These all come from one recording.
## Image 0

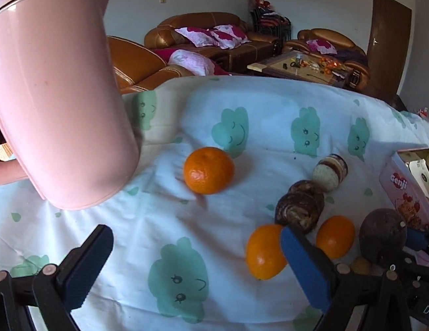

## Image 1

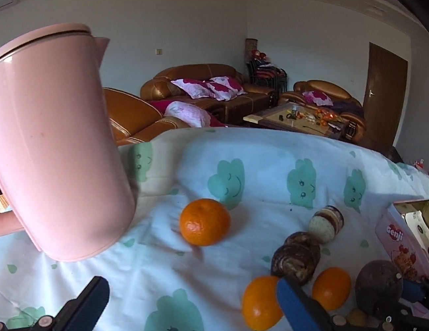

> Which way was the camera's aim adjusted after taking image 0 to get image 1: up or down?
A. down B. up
B
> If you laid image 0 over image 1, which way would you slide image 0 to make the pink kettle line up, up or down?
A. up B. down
B
